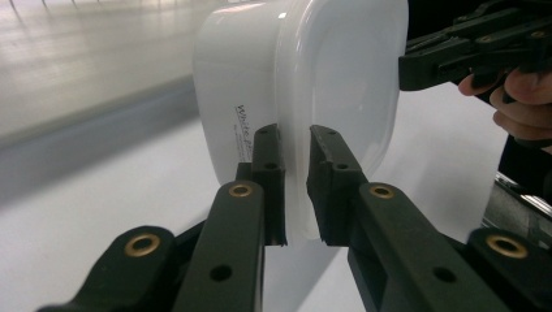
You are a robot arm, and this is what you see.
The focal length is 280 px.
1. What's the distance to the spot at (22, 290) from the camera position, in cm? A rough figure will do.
15 cm
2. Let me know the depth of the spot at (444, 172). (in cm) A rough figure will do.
32 cm
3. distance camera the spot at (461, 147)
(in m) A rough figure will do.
0.37 m
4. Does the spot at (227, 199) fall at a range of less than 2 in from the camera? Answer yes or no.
No
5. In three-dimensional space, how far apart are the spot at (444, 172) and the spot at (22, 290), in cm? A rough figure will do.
37 cm
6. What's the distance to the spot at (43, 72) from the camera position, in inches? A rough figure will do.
9 in
